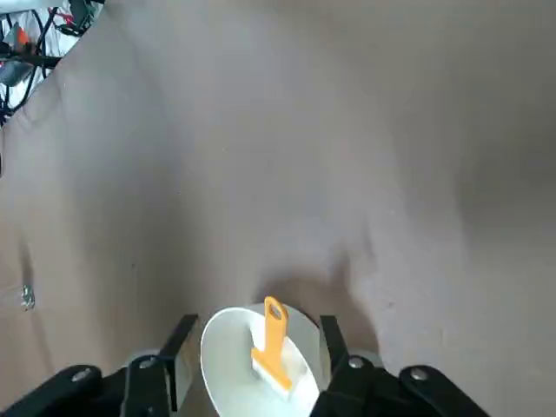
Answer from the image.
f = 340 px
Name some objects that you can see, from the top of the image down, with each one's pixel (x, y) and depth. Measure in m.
1. small shiny metal piece: [27, 294]; 0.690 m
2. orange brush: [268, 363]; 0.269 m

